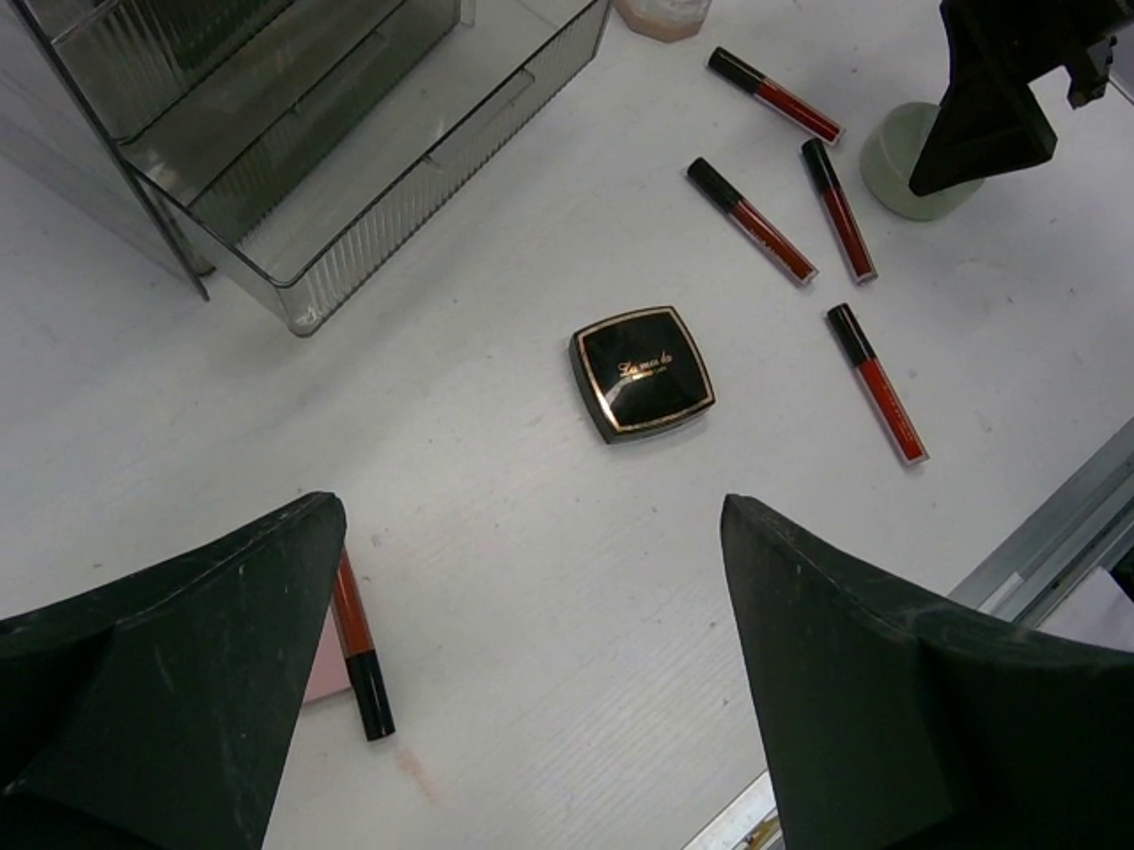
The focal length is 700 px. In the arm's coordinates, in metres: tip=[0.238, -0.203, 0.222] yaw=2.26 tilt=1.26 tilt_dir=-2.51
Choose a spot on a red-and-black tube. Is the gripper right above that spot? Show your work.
Red-and-black tube: pixel (824, 181)
Going straight down, the gripper lands at: (468, 614)
Error right in the image: about 0.214 m
Error up in the image: about 0.274 m
Image right, in the arm's axes = (cos(yaw), sin(yaw)) = (cos(2.26), sin(2.26)) = (-0.636, 0.772)
Image up, in the arm's axes = (-sin(yaw), cos(yaw)) = (-0.772, -0.636)
Move = error right * image right + error up * image up = 0.214 * (-0.636, 0.772) + 0.274 * (-0.772, -0.636) = (-0.348, -0.009) m
Target = tip + move = (0.238, -0.203) + (-0.348, -0.009) = (-0.110, -0.212) m
Distance to move = sqrt((-0.348)^2 + (-0.009)^2) = 0.348 m
Lined up (within 0.02 m)? 0.348 >= 0.02, so no
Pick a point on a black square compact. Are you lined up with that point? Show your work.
Black square compact: pixel (635, 362)
Going straight down, the gripper lands at: (468, 614)
Error right in the image: about 0.081 m
Error up in the image: about 0.131 m
Image right, in the arm's axes = (cos(yaw), sin(yaw)) = (cos(2.26), sin(2.26)) = (-0.636, 0.772)
Image up, in the arm's axes = (-sin(yaw), cos(yaw)) = (-0.772, -0.636)
Move = error right * image right + error up * image up = 0.081 * (-0.636, 0.772) + 0.131 * (-0.772, -0.636) = (-0.153, -0.021) m
Target = tip + move = (0.238, -0.203) + (-0.153, -0.021) = (0.085, -0.224) m
Distance to move = sqrt((-0.153)^2 + (-0.021)^2) = 0.154 m
Lined up (within 0.02 m)? 0.154 >= 0.02, so no
